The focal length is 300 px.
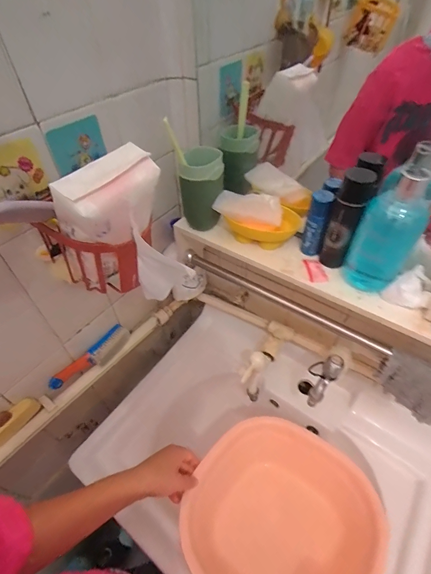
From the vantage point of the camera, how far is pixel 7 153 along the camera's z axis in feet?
1.09

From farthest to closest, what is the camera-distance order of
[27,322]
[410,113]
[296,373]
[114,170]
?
1. [410,113]
2. [296,373]
3. [27,322]
4. [114,170]

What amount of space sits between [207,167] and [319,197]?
163 millimetres

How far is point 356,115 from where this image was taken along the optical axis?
33.26 inches

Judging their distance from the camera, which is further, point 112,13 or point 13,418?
point 13,418

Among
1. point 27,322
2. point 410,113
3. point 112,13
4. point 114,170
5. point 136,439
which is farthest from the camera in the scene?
point 410,113

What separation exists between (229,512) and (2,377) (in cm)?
43.9

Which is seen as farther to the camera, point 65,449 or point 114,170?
point 65,449

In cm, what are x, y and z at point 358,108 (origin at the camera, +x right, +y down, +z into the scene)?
(39.3, -49.1, 83.8)

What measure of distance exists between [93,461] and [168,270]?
0.45 meters

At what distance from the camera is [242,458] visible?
1.860 feet

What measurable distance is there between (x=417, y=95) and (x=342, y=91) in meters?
0.46

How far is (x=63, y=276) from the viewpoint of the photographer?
1.421ft

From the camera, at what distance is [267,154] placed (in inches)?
25.87

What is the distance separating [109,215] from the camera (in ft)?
1.00

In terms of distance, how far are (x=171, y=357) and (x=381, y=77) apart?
35.02 inches

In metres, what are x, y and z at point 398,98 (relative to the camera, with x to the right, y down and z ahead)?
(0.471, -0.487, 0.784)

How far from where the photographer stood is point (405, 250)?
36.9cm

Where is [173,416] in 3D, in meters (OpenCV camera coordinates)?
(-0.093, 0.290, 0.679)

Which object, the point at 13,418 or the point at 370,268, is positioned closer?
the point at 370,268

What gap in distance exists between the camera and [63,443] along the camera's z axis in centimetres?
65.3

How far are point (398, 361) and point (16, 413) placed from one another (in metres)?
0.59

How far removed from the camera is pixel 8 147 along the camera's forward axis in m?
0.33
